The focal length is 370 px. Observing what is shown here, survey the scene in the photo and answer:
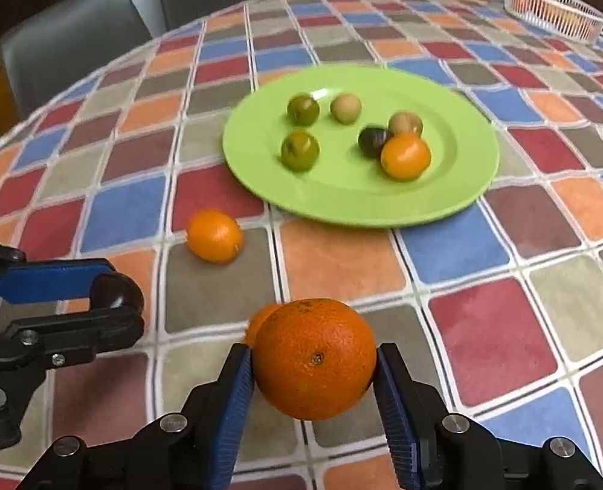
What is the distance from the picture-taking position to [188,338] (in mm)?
197

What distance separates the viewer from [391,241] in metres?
0.230

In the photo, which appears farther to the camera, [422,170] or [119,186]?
[119,186]

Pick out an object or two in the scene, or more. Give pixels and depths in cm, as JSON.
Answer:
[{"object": "green plate", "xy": [460, 181], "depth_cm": 24.0}, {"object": "large orange", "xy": [316, 359], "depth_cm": 10.7}]

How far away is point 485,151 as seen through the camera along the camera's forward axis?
0.258m

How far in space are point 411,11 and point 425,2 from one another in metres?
0.107

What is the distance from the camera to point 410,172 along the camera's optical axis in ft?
0.801

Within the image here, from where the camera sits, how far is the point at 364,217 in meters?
0.219

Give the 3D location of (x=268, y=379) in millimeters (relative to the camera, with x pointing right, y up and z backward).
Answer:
(-10, -42, -111)

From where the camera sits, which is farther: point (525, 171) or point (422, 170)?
point (525, 171)

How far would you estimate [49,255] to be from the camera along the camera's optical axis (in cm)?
24.4

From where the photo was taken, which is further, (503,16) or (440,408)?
(503,16)

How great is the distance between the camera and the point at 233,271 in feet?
0.733

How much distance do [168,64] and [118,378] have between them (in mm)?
426

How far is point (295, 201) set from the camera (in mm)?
232

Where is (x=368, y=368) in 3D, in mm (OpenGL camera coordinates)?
(21, -39, -111)

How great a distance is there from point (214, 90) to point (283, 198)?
8.60 inches

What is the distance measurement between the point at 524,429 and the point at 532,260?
114 mm
